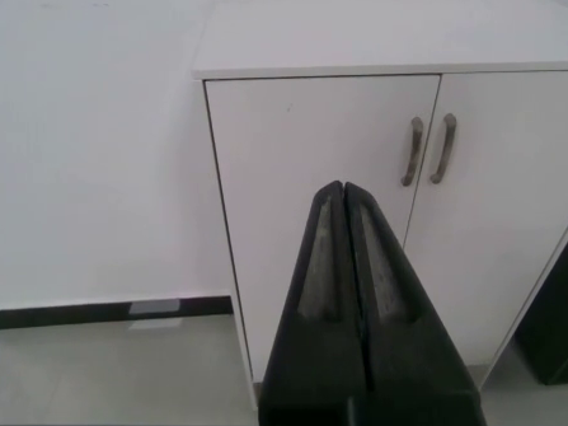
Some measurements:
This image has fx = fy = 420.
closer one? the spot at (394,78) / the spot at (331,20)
spot at (394,78)
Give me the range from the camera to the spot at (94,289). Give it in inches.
35.0
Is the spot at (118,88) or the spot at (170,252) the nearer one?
spot at (118,88)
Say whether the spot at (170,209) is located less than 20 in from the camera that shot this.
No.
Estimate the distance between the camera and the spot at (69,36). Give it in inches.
21.4
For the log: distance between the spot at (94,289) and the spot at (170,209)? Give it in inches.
11.6
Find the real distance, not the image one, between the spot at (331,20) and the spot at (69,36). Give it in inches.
13.3
